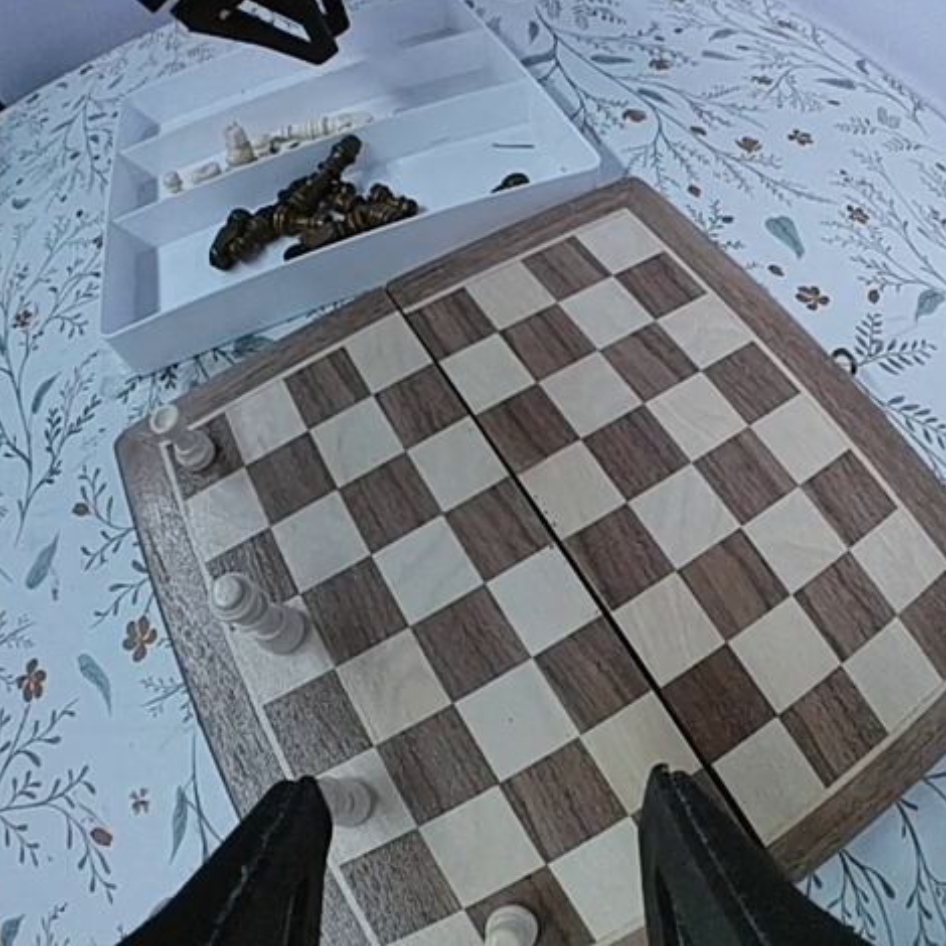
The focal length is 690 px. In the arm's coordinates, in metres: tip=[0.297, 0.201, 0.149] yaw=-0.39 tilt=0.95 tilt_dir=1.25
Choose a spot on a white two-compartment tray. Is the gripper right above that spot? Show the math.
White two-compartment tray: at (455, 105)
Spot straight below the gripper: (514, 805)
Error right in the picture ≈ -0.016 m
Error up in the picture ≈ 0.357 m
Picture right, in the arm's axes = (cos(yaw), sin(yaw)) = (cos(-0.39), sin(-0.39)) = (0.925, -0.380)
Picture up, in the arm's axes = (-sin(yaw), cos(yaw)) = (0.380, 0.925)
Move = error right × picture right + error up × picture up = -0.016 × (0.925, -0.380) + 0.357 × (0.380, 0.925) = (0.121, 0.336) m
New position = tip + move = (0.297, 0.201) + (0.121, 0.336) = (0.418, 0.537) m
Length of the move = √(0.121² + 0.336²) = 0.357 m
Lined up (within 0.02 m)? 0.357 ≥ 0.02, so no
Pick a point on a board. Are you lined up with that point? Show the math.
Board: at (590, 524)
Spot straight below the gripper: (514, 805)
Error right in the picture ≈ 0.030 m
Error up in the picture ≈ 0.095 m
Picture right, in the arm's axes = (cos(yaw), sin(yaw)) = (cos(-0.39), sin(-0.39)) = (0.925, -0.380)
Picture up, in the arm's axes = (-sin(yaw), cos(yaw)) = (0.380, 0.925)
Move = error right × picture right + error up × picture up = 0.030 × (0.925, -0.380) + 0.095 × (0.380, 0.925) = (0.064, 0.076) m
New position = tip + move = (0.297, 0.201) + (0.064, 0.076) = (0.361, 0.277) m
Length of the move = √(0.064² + 0.076²) = 0.099 m
Lined up (within 0.02 m)? 0.099 ≥ 0.02, so no
